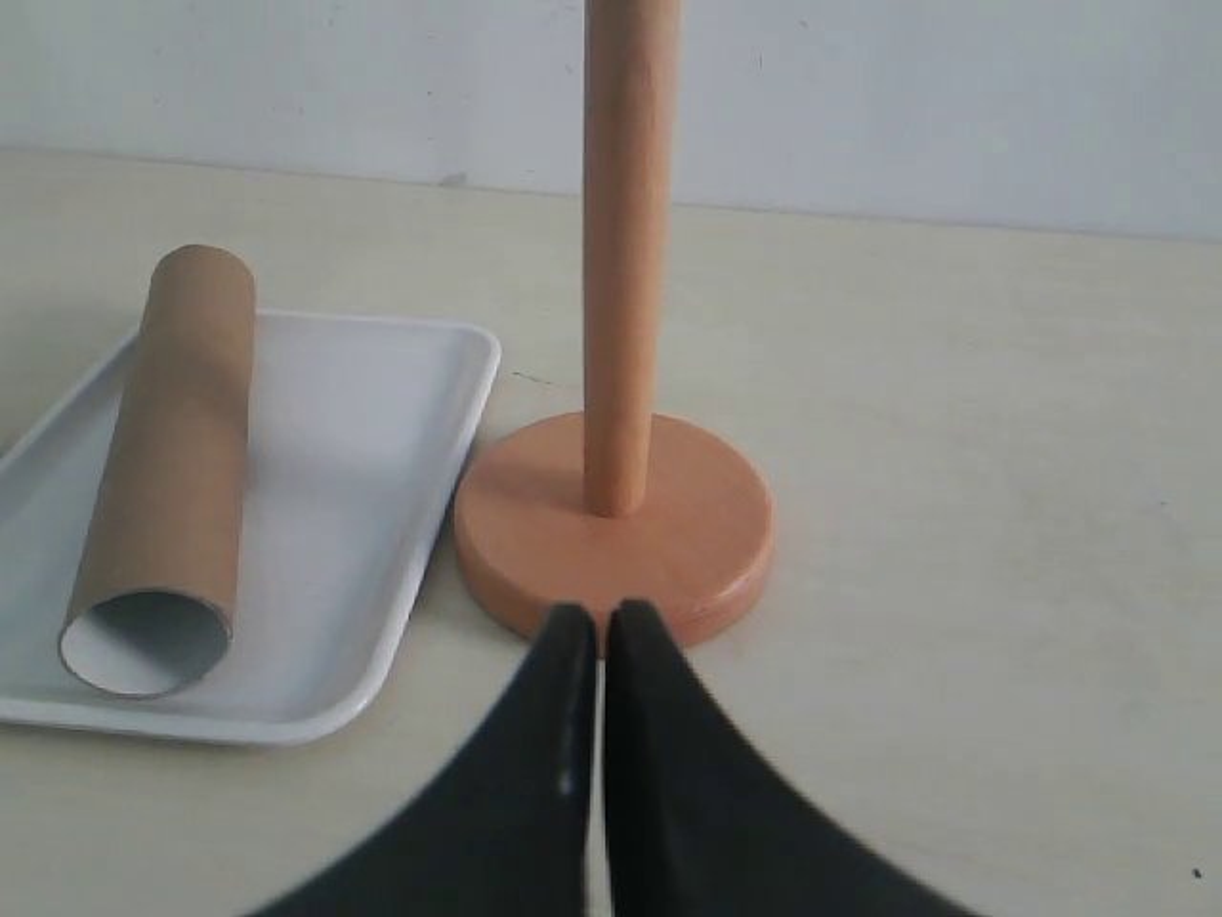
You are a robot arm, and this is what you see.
Operator: The brown cardboard tube less wide than 12cm?
Robot: Yes.
